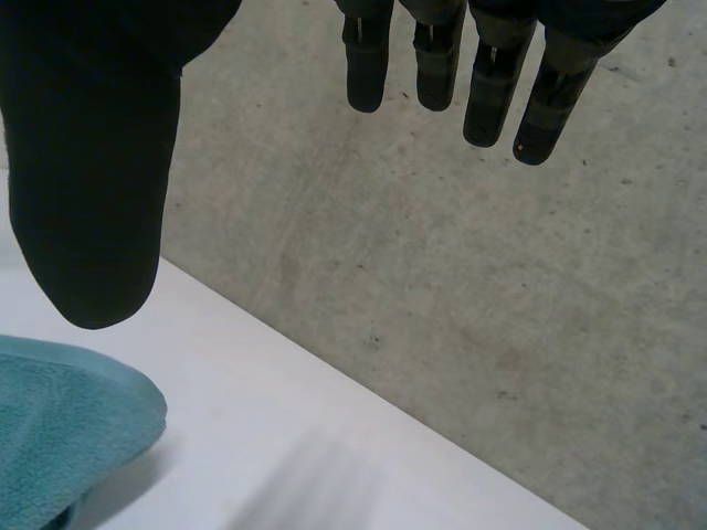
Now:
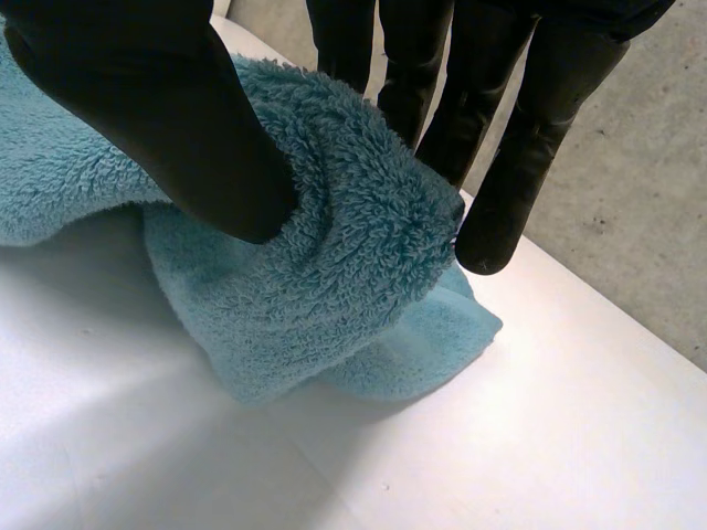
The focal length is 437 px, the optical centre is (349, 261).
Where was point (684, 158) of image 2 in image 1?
[421, 284]
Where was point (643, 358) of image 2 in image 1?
[415, 461]
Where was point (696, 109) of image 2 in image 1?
[420, 247]
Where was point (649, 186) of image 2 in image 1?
[402, 307]
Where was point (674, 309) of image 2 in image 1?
[442, 406]
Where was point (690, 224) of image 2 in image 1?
[437, 335]
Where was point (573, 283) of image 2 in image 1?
[360, 398]
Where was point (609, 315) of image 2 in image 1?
[390, 423]
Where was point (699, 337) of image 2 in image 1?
[464, 426]
